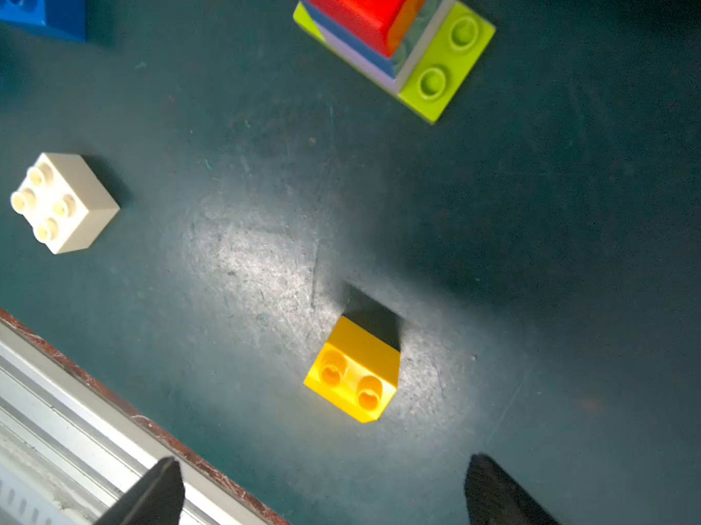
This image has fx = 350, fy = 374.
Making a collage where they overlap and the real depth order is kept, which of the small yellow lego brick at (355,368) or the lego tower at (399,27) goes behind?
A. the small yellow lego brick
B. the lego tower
A. the small yellow lego brick
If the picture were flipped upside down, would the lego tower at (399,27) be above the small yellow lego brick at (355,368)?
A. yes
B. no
B. no
